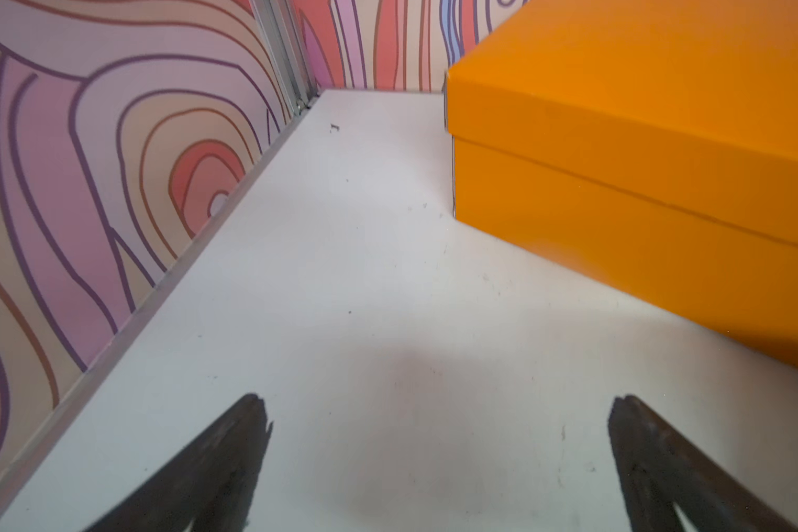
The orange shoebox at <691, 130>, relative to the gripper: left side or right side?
Right
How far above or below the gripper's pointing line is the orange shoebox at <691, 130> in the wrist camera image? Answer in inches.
Up: 1.9 inches
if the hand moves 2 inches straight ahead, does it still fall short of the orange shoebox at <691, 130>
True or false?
True
